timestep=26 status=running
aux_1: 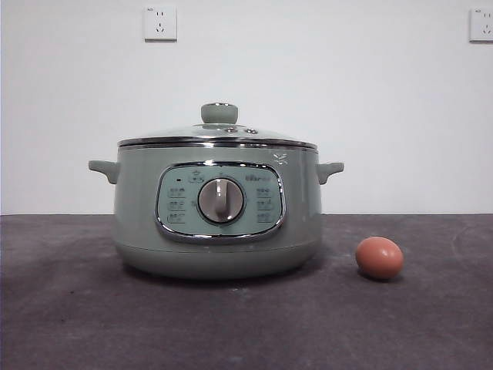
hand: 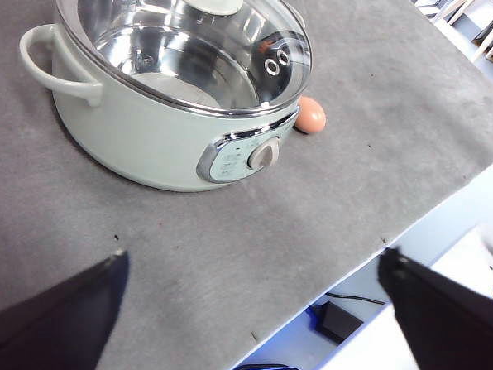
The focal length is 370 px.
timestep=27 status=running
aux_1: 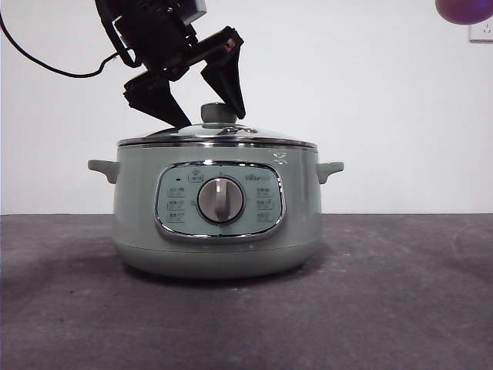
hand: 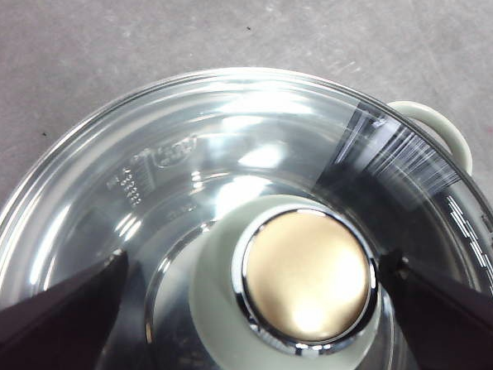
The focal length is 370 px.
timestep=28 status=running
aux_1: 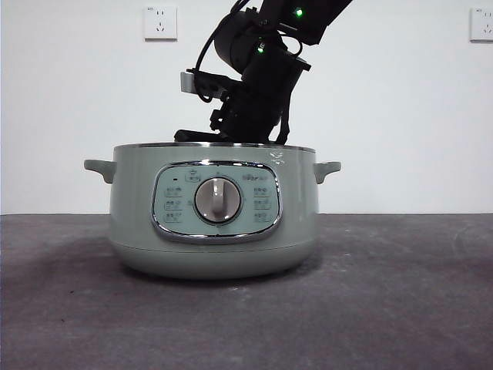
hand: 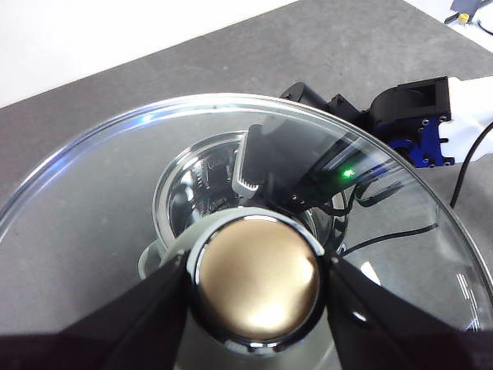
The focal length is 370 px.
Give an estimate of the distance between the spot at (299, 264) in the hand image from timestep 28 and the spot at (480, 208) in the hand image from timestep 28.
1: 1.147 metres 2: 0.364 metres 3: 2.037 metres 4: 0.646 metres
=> 4: 0.646 metres
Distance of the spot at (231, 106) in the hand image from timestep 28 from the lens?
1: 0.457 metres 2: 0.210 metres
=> 2: 0.210 metres
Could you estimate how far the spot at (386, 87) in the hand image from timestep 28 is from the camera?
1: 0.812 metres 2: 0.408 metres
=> 1: 0.812 metres
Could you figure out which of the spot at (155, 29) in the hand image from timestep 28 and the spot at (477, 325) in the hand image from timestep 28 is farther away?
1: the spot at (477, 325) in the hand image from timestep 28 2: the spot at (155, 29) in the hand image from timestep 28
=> 2: the spot at (155, 29) in the hand image from timestep 28
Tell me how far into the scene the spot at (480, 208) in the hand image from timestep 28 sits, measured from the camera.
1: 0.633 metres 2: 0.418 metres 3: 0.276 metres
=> 1: 0.633 metres
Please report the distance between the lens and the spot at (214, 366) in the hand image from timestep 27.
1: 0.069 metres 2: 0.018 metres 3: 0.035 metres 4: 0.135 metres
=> 4: 0.135 metres
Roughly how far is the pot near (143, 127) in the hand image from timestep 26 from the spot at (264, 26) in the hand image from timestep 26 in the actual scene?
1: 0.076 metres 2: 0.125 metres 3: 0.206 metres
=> 3: 0.206 metres
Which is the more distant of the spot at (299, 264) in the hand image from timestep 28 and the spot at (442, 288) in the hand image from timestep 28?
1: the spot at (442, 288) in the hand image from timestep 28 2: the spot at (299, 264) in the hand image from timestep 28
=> 1: the spot at (442, 288) in the hand image from timestep 28
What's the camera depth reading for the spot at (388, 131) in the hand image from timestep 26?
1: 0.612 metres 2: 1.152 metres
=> 1: 0.612 metres
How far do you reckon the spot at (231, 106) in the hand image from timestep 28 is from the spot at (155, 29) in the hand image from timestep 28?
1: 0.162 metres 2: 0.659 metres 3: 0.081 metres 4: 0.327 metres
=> 2: 0.659 metres
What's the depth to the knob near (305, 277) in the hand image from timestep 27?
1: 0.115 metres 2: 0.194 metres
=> 1: 0.115 metres
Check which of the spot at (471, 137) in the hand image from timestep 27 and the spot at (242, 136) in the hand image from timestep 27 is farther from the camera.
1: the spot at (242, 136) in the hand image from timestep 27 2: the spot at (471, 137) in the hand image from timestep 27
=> 2: the spot at (471, 137) in the hand image from timestep 27
